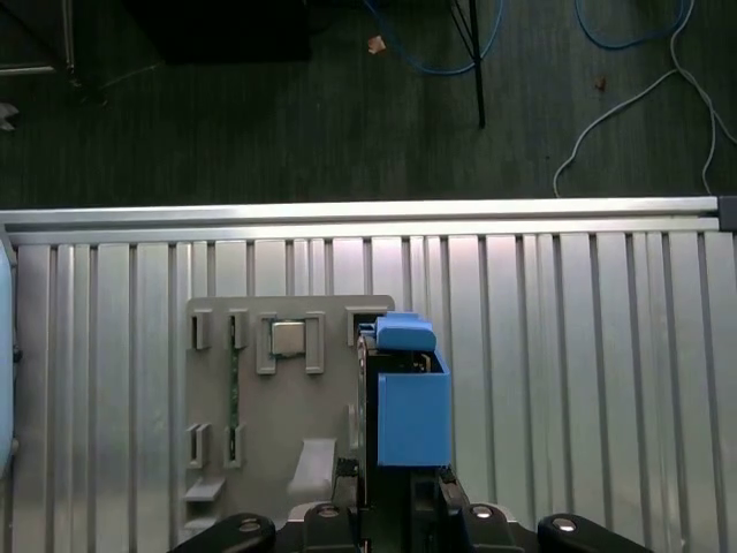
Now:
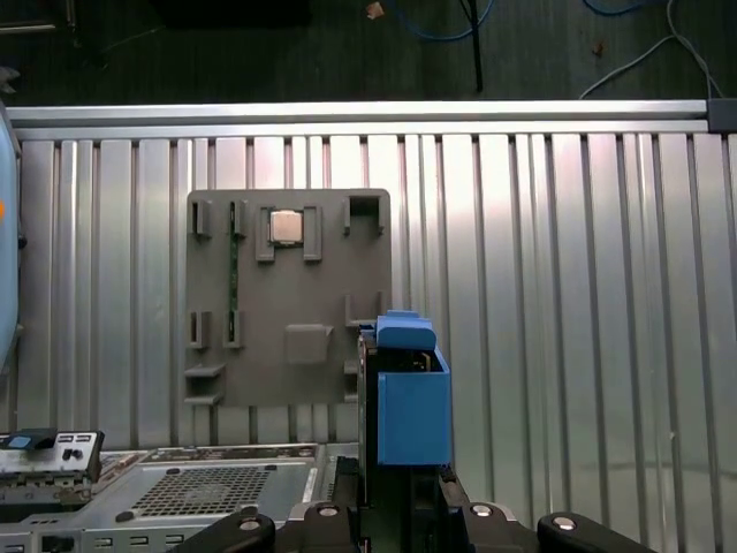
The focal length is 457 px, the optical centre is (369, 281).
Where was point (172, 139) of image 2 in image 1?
[170, 243]
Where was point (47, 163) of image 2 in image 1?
[44, 268]
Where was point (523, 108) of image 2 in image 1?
[530, 207]
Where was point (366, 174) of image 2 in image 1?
[370, 279]
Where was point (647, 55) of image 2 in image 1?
[651, 89]
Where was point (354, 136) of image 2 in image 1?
[357, 238]
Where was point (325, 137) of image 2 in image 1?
[327, 240]
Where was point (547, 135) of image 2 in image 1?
[555, 235]
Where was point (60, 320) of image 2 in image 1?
[57, 431]
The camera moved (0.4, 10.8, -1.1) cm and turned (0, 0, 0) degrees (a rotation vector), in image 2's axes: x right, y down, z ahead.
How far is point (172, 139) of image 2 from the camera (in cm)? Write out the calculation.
Same point in image 1: (170, 243)
Lens distortion: small
Without the rotation = (170, 243) rotated by (0, 0, 0) degrees = (170, 243)
Shift in y = 243 - 139 = 104 px
Pixels from centre = 243 - 281 = -38 px
Depth = (focal length * move down - pixels from centre * move ahead) / shift = (457 * 10.8 - (-38) * (-1.1)) / 104 = (4935.6 - 41.8) / 104 = 4893.8 / 104 = 47.1 cm
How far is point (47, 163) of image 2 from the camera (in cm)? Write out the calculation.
Same point in image 1: (44, 268)
Lens distortion: small
Without the rotation = (44, 268) rotated by (0, 0, 0) degrees = (44, 268)
Shift in y = 268 - 163 = 105 px
Pixels from centre = 268 - 281 = -13 px
Depth = (focal length * move down - pixels from centre * move ahead) / shift = (457 * 10.8 - (-13) * (-1.1)) / 105 = (4935.6 - 14.3) / 105 = 4921.3 / 105 = 46.9 cm
